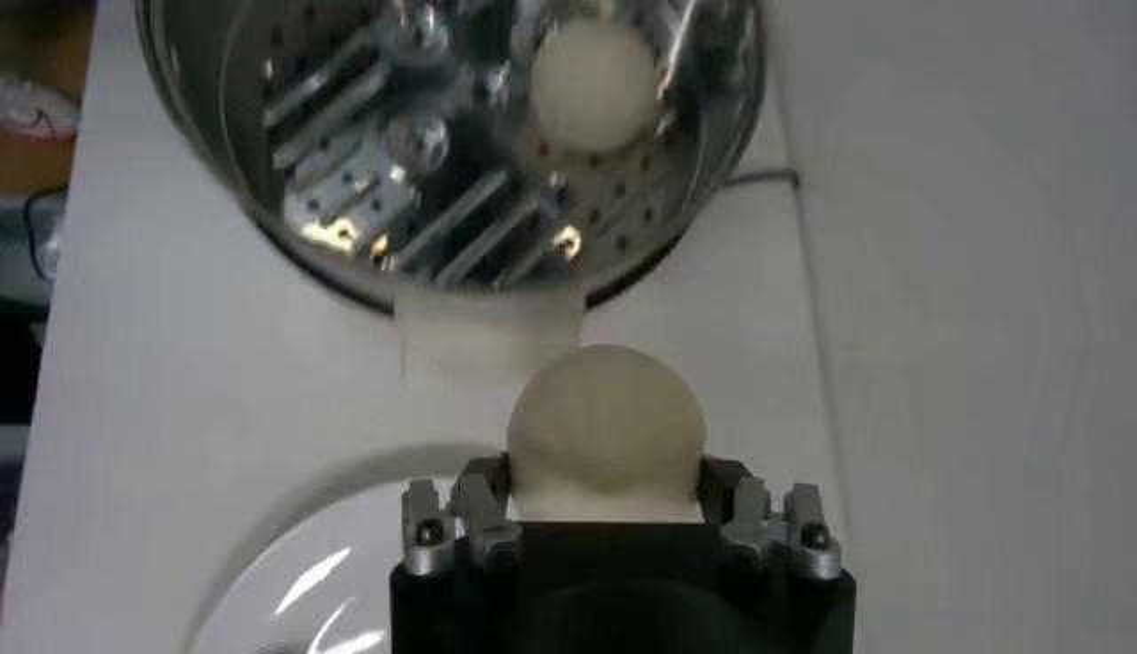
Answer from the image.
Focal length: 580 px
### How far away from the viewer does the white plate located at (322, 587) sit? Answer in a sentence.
That's 39.5 centimeters.

